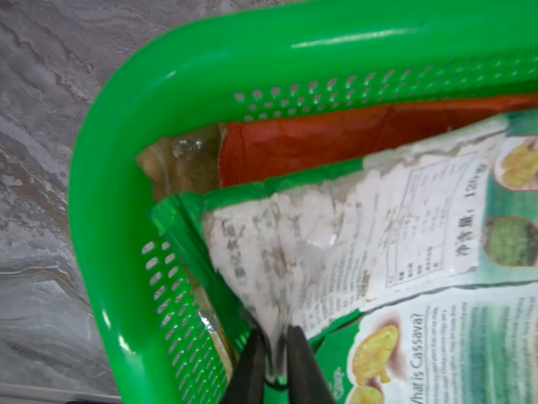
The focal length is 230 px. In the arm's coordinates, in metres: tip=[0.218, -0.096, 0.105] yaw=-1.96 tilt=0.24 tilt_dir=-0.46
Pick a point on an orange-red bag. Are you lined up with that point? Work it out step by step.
Orange-red bag: at (308, 139)
Going straight down, the gripper lands at: (276, 334)
Error right in the picture ≈ 0.018 m
Error up in the picture ≈ 0.075 m
Picture right, in the arm's axes = (cos(yaw), sin(yaw)) = (cos(-1.96), sin(-1.96)) = (-0.379, -0.925)
Picture up, in the arm's axes = (-sin(yaw), cos(yaw)) = (0.925, -0.379)
Move = error right × picture right + error up × picture up = 0.018 × (-0.379, -0.925) + 0.075 × (0.925, -0.379) = (0.063, -0.045) m
Goal = tip + move = (0.218, -0.096) + (0.063, -0.045) = (0.281, -0.141) m
Length of the move = √(0.063² + (-0.045)²) = 0.077 m
Lined up (within 0.02 m)? 0.077 ≥ 0.02, so no
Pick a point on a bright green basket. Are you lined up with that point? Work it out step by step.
Bright green basket: at (116, 139)
Going straight down, the gripper lands at: (276, 334)
Error right in the picture ≈ -0.055 m
Error up in the picture ≈ 0.075 m
Picture right, in the arm's axes = (cos(yaw), sin(yaw)) = (cos(-1.96), sin(-1.96)) = (-0.379, -0.925)
Picture up, in the arm's axes = (-sin(yaw), cos(yaw)) = (0.925, -0.379)
Move = error right × picture right + error up × picture up = -0.055 × (-0.379, -0.925) + 0.075 × (0.925, -0.379) = (0.090, 0.022) m
Goal = tip + move = (0.218, -0.096) + (0.090, 0.022) = (0.308, -0.074) m
Length of the move = √(0.090² + 0.022²) = 0.093 m
Lined up (within 0.02 m)? 0.093 ≥ 0.02, so no
